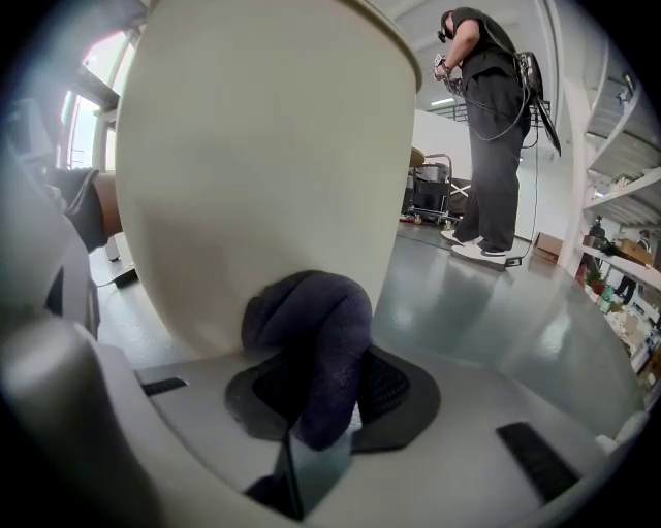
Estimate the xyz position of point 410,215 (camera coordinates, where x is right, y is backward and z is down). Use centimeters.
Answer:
(107.2, -194.1, -60.5)

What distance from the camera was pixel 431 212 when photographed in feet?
5.21

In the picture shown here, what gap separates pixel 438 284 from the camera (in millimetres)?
452

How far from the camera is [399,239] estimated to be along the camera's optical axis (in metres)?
1.00

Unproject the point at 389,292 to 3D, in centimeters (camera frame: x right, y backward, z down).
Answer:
(16.0, -40.8, 9.1)

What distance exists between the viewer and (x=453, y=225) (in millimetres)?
1488

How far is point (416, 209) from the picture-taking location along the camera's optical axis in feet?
5.74

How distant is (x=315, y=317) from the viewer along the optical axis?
8.9 cm

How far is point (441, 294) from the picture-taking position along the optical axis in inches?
15.50

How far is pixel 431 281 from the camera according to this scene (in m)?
0.47

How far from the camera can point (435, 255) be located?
2.420ft

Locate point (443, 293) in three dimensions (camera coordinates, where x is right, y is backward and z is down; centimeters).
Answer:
(33.3, -40.0, 10.2)
